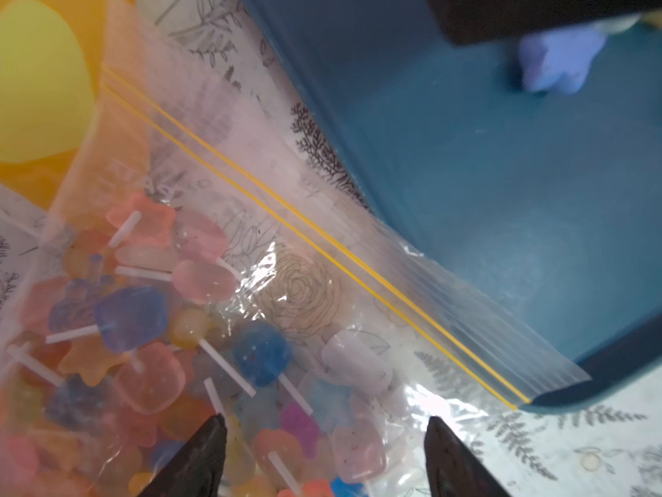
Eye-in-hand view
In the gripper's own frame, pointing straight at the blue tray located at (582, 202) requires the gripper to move up.
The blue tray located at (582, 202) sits 5in from the gripper's fingertips.
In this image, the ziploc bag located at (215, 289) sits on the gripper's left.
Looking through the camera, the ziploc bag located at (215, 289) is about 5in away.
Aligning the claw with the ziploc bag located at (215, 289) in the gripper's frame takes 2in left and 1in up.
